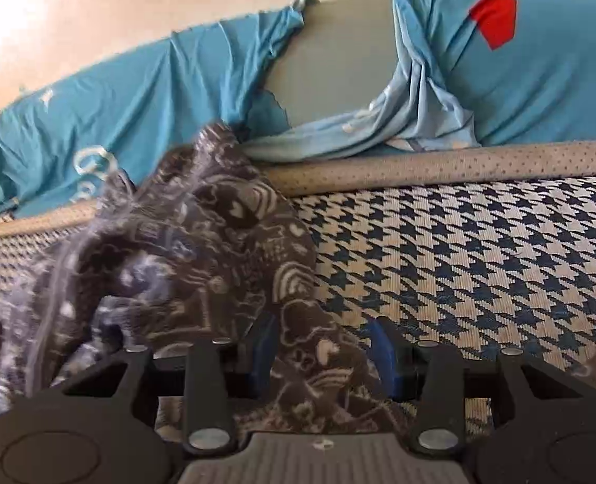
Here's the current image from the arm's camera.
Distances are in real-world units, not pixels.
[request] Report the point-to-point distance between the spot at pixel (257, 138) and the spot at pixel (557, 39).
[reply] 315 millimeters.
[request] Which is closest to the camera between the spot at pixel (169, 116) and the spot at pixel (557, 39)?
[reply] The spot at pixel (557, 39).
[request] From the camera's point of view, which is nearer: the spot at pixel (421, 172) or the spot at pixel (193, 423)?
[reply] The spot at pixel (193, 423).
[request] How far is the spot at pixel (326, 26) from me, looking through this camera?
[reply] 324 millimeters.
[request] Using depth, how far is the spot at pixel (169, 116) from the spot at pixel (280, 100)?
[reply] 122 millimeters.
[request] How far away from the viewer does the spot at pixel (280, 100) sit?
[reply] 359 millimeters.
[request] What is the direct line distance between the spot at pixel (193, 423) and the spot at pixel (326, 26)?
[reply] 352 millimeters.
